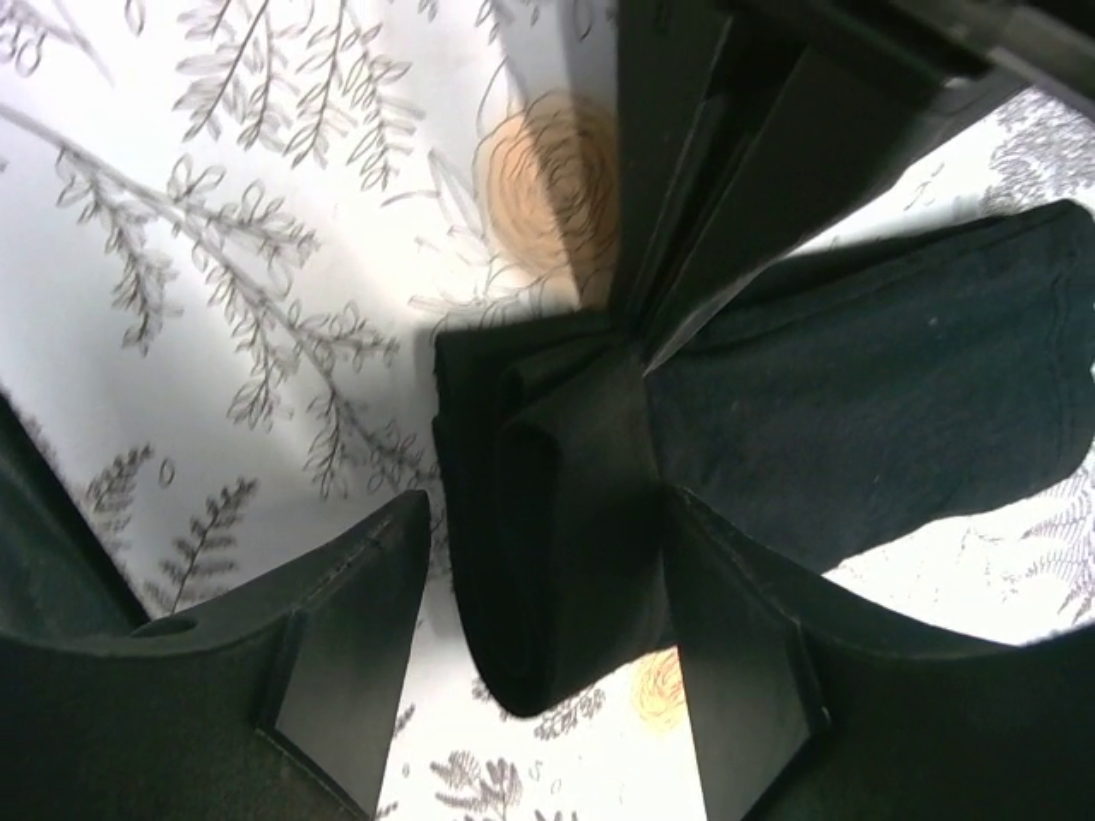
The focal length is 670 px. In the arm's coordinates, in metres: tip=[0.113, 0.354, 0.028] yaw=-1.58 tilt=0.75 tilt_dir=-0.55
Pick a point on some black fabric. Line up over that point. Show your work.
Black fabric: at (892, 385)
Where the gripper would land: (541, 504)
Offset right in the image ~ 0.106 m
Offset up in the image ~ 0.019 m
Image right, in the arm's axes = (cos(yaw), sin(yaw)) = (cos(-1.58), sin(-1.58)) = (-0.009, -1.000)
Image up, in the arm's axes = (-sin(yaw), cos(yaw)) = (1.000, -0.009)
Move = offset right * image right + offset up * image up = 0.106 * (-0.009, -1.000) + 0.019 * (1.000, -0.009) = (0.018, -0.106) m
Goal = tip + move = (0.113, 0.354) + (0.018, -0.106) = (0.131, 0.248) m
Length of the move = sqrt(0.018**2 + (-0.106)**2) = 0.108 m
Lined up before moving (within 0.02 m)? 0.108 >= 0.02, so no
